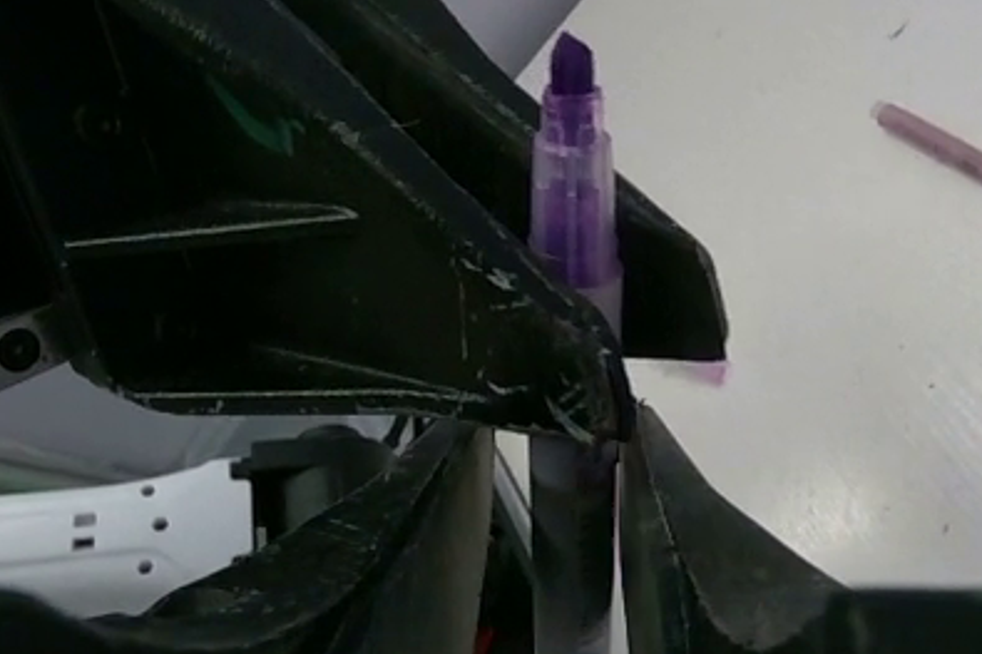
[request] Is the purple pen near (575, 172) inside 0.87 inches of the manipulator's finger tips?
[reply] No.
